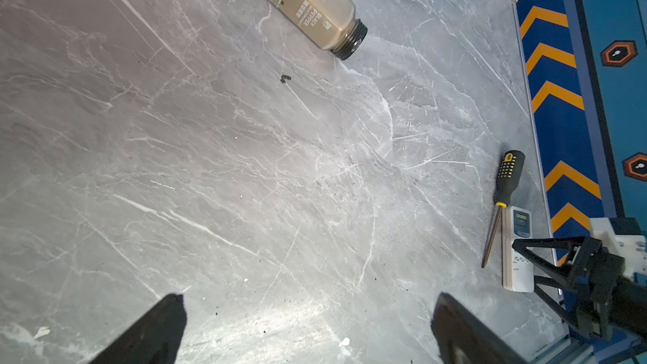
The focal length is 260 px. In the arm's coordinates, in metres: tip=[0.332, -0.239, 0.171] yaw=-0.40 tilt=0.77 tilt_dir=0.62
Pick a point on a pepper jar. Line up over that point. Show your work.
Pepper jar: at (317, 0)
Going straight down, the gripper lands at: (226, 250)
Offset right in the picture ≈ 0.068 m
Offset up in the picture ≈ 0.223 m
Picture right, in the arm's axes = (cos(yaw), sin(yaw)) = (cos(-0.40), sin(-0.40)) = (0.921, -0.389)
Picture up, in the arm's axes = (-sin(yaw), cos(yaw)) = (0.389, 0.921)
Move = offset right × picture right + offset up × picture up = 0.068 × (0.921, -0.389) + 0.223 × (0.389, 0.921) = (0.149, 0.179) m
Target = tip + move = (0.332, -0.239) + (0.149, 0.179) = (0.481, -0.060) m
Distance to move = √(0.149² + 0.179²) = 0.233 m
Already lined up (within 0.02 m)? 0.233 ≥ 0.02, so no
